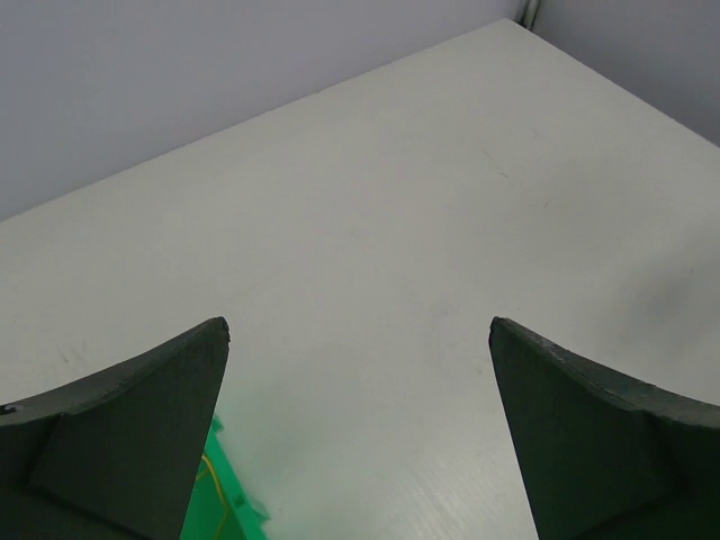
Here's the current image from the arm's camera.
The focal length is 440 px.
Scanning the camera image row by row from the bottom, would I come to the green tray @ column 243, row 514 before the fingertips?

yes

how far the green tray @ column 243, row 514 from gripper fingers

about 21.5 cm

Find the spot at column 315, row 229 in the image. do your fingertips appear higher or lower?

lower

